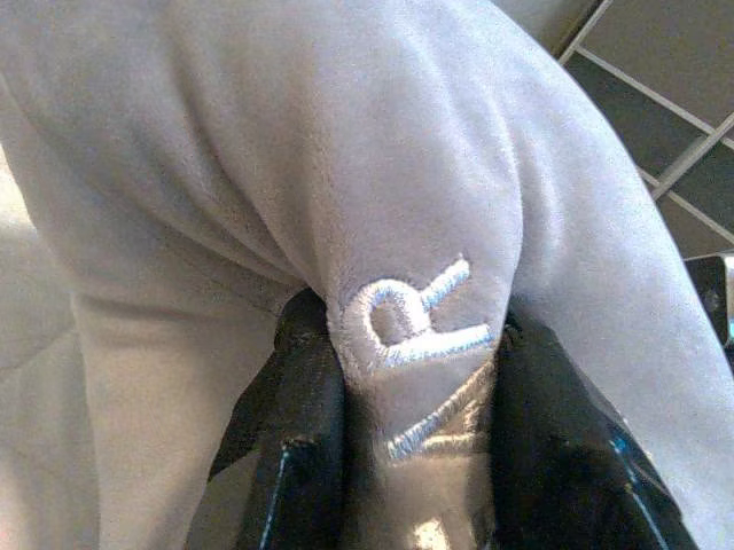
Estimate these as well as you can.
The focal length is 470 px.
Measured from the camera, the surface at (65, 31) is 3.4 inches away.
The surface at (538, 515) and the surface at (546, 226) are 2.0 inches apart.
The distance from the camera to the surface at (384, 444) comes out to 2.7 inches.
